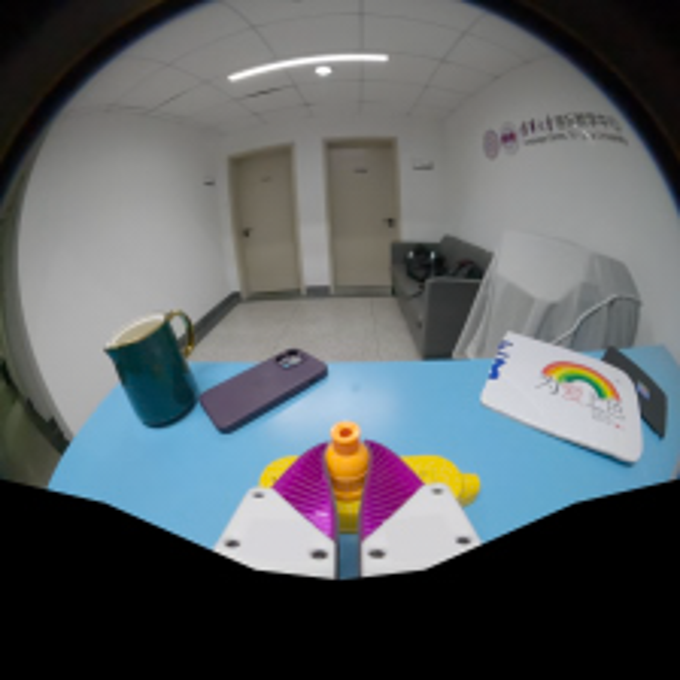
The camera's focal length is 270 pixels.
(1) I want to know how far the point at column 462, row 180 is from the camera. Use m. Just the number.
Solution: 2.24
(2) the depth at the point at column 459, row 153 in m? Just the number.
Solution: 2.13
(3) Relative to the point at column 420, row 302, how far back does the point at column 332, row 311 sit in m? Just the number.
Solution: 0.87
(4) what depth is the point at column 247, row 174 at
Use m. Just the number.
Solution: 2.87
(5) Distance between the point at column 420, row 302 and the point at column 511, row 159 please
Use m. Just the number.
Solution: 1.45
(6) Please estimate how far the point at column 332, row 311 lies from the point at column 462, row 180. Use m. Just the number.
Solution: 2.09
